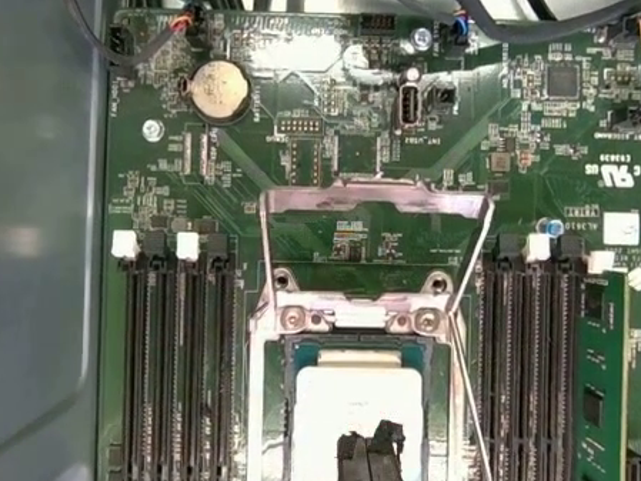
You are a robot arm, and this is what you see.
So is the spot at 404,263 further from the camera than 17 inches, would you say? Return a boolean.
false
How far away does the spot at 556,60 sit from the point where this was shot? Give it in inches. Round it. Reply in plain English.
Somewhere near 8 inches.
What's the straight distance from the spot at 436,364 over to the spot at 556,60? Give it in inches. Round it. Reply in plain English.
Roughly 5 inches in a straight line.
